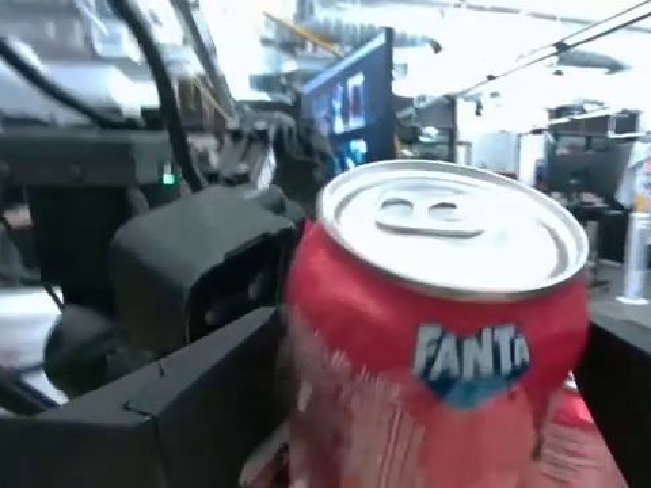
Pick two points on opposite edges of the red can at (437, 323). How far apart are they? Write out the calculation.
Actual span: about 5.6 cm
Edges: (289, 323), (586, 323)
Span in the image = 586 - 289 = 297 px
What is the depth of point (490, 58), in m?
4.276
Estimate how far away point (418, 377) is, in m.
0.075
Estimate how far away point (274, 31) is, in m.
3.892
